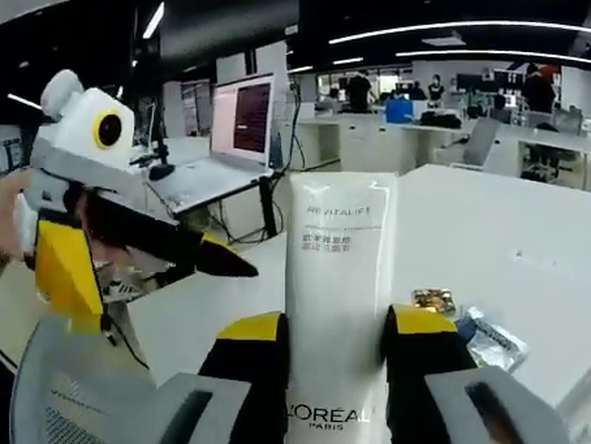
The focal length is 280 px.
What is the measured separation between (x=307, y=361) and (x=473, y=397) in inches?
2.52

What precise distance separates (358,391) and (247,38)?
0.62m

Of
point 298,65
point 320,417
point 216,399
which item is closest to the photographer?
point 216,399

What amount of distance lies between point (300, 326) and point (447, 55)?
606.9 centimetres

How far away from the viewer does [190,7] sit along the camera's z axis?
570mm

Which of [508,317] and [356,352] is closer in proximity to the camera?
[356,352]

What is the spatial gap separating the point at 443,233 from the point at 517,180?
0.57 meters

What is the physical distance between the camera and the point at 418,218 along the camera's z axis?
0.64 metres

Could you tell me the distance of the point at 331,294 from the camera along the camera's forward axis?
102 millimetres

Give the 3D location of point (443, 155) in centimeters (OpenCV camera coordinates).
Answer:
(133.0, -58.7, 217.9)

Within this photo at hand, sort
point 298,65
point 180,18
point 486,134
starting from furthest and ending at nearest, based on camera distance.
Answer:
1. point 298,65
2. point 486,134
3. point 180,18

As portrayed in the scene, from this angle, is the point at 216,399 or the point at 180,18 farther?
the point at 180,18

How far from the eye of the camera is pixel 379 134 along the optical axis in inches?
103.42

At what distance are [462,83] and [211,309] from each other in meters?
5.75

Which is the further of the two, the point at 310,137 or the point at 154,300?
the point at 310,137

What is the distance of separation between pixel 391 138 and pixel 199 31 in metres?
2.36

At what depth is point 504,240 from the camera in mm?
471

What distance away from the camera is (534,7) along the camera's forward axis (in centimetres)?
186.7

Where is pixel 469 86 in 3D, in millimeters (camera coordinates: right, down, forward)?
(3312, -2591, 4060)

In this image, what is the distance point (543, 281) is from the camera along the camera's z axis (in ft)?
1.07

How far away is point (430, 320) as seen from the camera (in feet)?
0.29

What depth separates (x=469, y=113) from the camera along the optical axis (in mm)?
4197

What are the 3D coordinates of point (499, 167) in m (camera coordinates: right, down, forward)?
(1.656, -0.414, 1.769)
